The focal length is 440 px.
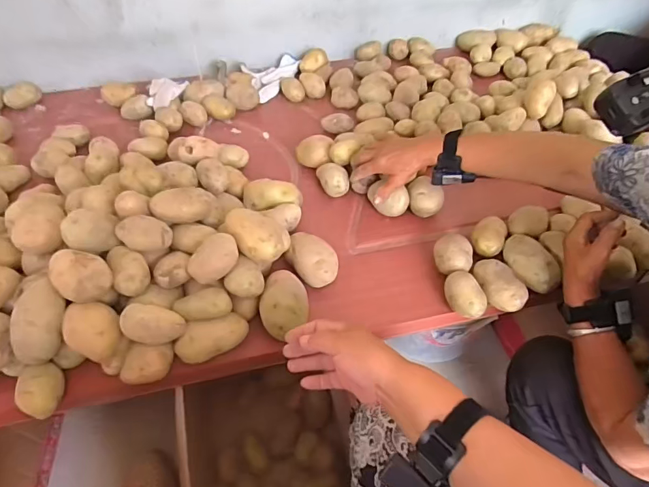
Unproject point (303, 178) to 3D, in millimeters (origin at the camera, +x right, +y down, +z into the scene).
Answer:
(-39, -123, 840)

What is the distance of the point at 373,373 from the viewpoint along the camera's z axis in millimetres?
429

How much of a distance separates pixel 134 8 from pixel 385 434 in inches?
37.50

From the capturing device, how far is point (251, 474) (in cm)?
83.7

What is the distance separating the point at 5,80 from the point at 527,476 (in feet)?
4.00

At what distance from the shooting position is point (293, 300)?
608mm

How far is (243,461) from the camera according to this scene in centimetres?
84.8

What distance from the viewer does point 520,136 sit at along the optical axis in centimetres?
67.8

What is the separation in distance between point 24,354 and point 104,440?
1.550ft

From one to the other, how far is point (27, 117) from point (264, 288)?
2.375 ft

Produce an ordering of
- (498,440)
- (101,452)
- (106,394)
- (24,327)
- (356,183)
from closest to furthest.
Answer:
(498,440), (24,327), (106,394), (356,183), (101,452)

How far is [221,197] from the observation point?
2.439ft

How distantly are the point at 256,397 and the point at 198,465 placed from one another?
209 millimetres

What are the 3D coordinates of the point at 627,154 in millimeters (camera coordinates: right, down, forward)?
(388, -114, 568)

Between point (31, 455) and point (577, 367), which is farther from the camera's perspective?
point (31, 455)

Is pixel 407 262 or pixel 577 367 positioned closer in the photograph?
pixel 577 367

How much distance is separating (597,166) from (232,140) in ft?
2.16

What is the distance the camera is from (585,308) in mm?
588

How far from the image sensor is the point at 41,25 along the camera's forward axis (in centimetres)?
92.3

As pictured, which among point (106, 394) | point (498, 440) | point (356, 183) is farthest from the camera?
point (356, 183)

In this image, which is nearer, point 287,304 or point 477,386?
point 287,304

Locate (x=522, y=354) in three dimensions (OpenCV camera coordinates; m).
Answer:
(0.289, 0.162, 0.645)

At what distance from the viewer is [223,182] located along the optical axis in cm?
75.1
